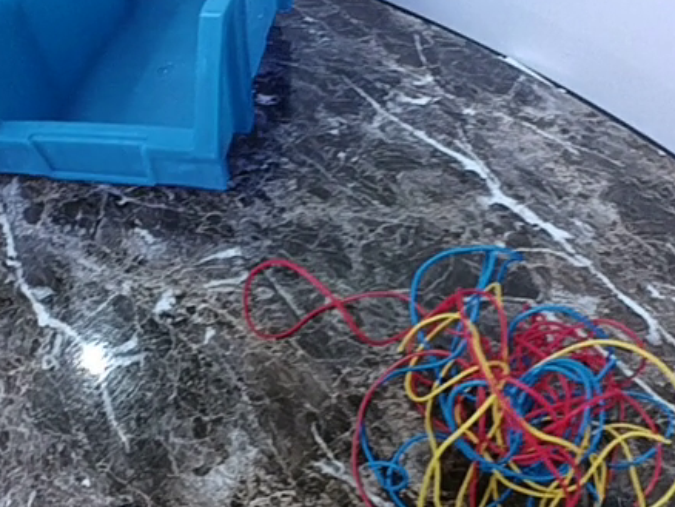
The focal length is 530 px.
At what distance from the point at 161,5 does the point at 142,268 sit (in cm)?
24.8

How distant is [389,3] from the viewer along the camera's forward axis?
1.572 ft

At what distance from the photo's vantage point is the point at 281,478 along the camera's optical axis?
22.3 centimetres

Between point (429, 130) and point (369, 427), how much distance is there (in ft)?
0.67

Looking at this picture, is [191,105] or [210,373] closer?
[210,373]

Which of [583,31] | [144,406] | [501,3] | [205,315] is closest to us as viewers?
[144,406]

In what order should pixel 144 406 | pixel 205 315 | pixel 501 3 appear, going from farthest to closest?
pixel 501 3 → pixel 205 315 → pixel 144 406

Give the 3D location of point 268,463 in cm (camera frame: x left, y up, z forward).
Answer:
(3.2, -9.5, 22.6)

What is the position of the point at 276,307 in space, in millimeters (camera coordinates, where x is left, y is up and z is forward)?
(31, -28, 270)

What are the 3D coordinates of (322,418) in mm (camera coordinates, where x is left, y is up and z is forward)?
(7, -77, 240)

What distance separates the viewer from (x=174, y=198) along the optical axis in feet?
1.00

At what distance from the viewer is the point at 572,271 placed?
29.5 cm

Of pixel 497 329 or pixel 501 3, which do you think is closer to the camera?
pixel 497 329

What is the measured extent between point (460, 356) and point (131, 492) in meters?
0.17

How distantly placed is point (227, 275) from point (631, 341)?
0.23 metres

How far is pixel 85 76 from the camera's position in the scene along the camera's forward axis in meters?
0.34

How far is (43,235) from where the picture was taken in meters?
0.28

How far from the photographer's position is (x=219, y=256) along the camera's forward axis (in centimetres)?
28.5

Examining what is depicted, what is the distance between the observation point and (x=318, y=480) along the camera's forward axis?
8.79 inches

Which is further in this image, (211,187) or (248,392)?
(211,187)

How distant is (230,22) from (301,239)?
4.86 inches

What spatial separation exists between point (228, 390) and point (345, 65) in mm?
256

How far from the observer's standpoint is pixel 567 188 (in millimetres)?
332
